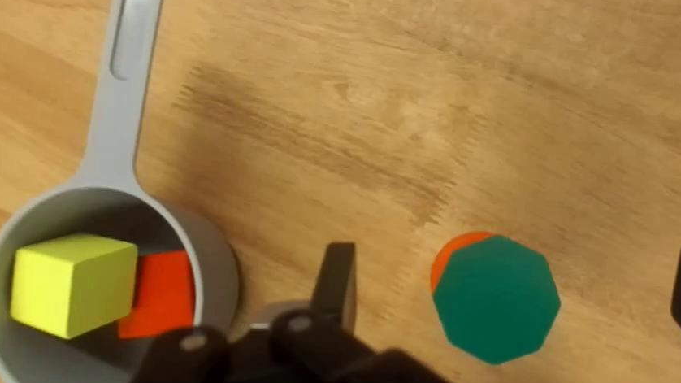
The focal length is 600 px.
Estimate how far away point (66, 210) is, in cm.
23.4
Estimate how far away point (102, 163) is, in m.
0.22
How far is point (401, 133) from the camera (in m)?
0.27
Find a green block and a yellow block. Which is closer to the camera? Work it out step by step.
Green block: at (497, 300), depth ≈ 18.2 cm
Yellow block: at (72, 285), depth ≈ 21.6 cm
Compare the depths: 18.2 < 21.6
Closer to the camera: green block
